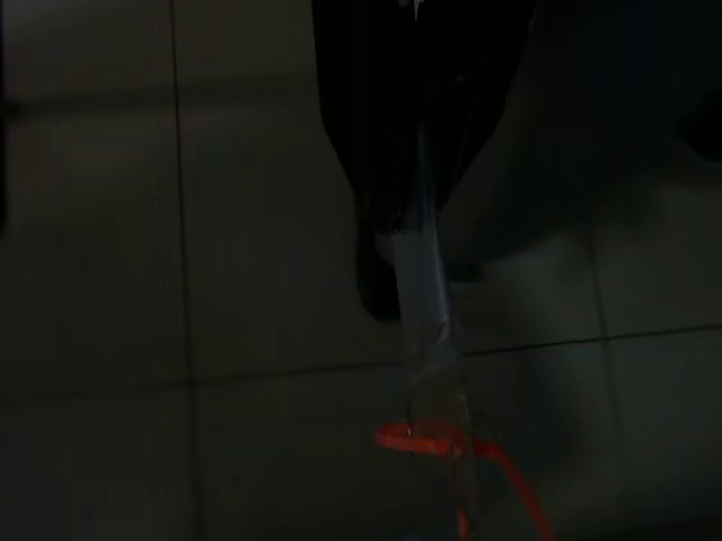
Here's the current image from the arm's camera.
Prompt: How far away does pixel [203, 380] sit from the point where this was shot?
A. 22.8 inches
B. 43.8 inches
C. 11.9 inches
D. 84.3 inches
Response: A. 22.8 inches

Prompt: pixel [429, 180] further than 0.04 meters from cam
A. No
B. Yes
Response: B. Yes

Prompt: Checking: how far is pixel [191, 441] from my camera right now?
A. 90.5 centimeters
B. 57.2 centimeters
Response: B. 57.2 centimeters

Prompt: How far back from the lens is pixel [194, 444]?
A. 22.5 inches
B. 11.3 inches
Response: A. 22.5 inches

